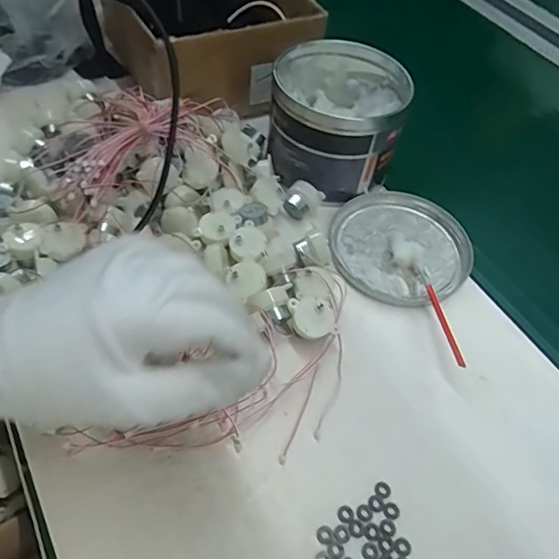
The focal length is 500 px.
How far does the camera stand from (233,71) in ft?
1.681

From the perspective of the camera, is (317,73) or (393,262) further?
(317,73)

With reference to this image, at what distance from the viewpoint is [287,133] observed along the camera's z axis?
0.465 meters

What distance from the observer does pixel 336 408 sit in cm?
36.9

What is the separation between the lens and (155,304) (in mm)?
224

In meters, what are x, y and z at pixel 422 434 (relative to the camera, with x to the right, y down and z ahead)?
(0.104, 0.113, 0.365)

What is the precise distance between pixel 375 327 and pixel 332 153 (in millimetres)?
162

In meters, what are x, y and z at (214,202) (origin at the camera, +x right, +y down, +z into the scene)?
(-0.059, -0.070, 0.452)

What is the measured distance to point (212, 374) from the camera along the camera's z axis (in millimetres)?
229

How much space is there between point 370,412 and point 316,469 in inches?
2.37

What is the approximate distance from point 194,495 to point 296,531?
6.9 centimetres

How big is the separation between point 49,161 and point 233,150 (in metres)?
0.165

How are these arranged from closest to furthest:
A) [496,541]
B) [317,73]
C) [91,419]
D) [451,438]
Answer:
[91,419] < [496,541] < [451,438] < [317,73]

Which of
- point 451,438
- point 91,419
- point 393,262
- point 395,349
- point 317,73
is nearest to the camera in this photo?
point 91,419

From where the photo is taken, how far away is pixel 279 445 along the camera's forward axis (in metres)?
0.348

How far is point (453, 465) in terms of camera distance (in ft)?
1.156

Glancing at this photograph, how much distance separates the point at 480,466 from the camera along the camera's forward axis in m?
0.353

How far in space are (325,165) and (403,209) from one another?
0.095 meters

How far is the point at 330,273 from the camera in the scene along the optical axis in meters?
0.425

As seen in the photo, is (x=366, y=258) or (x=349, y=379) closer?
(x=349, y=379)

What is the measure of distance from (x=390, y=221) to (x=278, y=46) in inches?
8.34

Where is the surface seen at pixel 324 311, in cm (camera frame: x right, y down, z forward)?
(3.4, 2.5, 38.5)

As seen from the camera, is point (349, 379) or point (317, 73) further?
point (317, 73)
